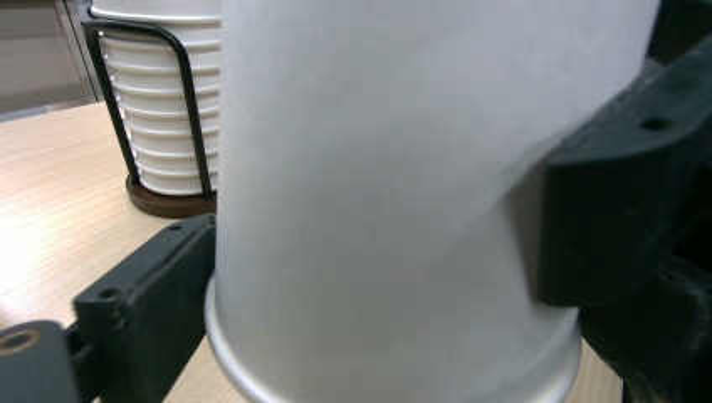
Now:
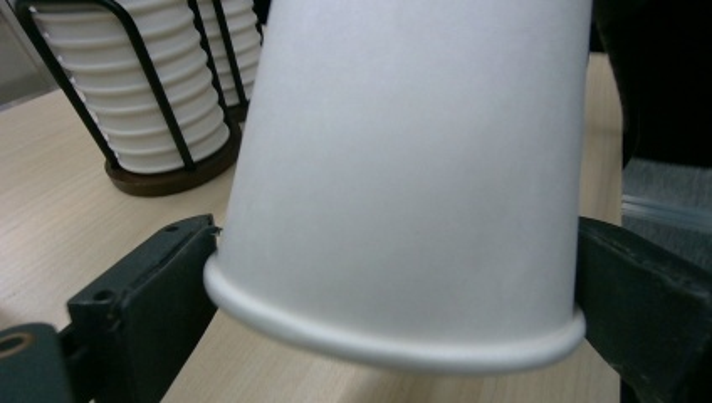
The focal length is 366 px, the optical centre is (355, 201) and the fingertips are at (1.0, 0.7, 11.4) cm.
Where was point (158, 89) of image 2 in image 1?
[195, 119]
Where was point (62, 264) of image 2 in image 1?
[63, 269]
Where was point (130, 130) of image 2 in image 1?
[159, 151]
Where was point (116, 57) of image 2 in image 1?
[164, 85]
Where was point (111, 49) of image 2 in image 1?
[161, 77]
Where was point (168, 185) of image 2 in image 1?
[182, 209]
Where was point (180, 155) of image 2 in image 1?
[200, 182]
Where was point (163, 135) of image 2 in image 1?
[189, 161]
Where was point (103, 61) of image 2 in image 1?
[151, 86]
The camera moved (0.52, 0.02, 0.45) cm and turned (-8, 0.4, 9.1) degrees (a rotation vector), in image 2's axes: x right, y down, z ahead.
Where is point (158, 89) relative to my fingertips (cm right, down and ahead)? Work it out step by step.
Same point in image 1: (195, 119)
Lens distortion: small
Corrected for the turn = (195, 119) rotated by (8, -0.4, -9.1) degrees = (170, 91)
Shift in x = 170 − 158 = 12 px
Pixels from centre = 170 − 355 = -185 px
Depth = (focal length × move right − pixels from centre × move ahead) ÷ shift = (366 × 0.52 − (-185) × 0.45) ÷ 12 = (190.32 − (-83.25)) ÷ 12 = 273.57 ÷ 12 = 22.8 cm
Right of the camera ≈ -12.4 cm
Down from the camera ≈ -7.1 cm
Offset = (right, down, depth) − fingertips = (-12.4, -7.1, 22.8) − (1.0, 0.7, 11.4) = (-13.4, -7.8, 11.4) cm
Between the fingers? no
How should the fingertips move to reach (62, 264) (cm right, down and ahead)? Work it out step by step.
Same point in image 1: (63, 269)
Lens distortion: small
Corrected for the turn = (63, 269) rotated by (8, -0.4, -9.1) degrees = (76, 262)
Shift in x = 76 − 62 = 14 px
Pixels from centre = 76 − 355 = -279 px
Depth = (focal length × move right − pixels from centre × move ahead) ÷ shift = (366 × 0.52 − (-279) × 0.45) ÷ 14 = (190.32 − (-125.55)) ÷ 14 = 315.87 ÷ 14 = 22.6 cm
Right of the camera ≈ -18.3 cm
Down from the camera ≈ 3.9 cm
Offset = (right, down, depth) − fingertips = (-18.3, 3.9, 22.6) − (1.0, 0.7, 11.4) = (-19.3, 3.2, 11.2) cm
Between the fingers? no
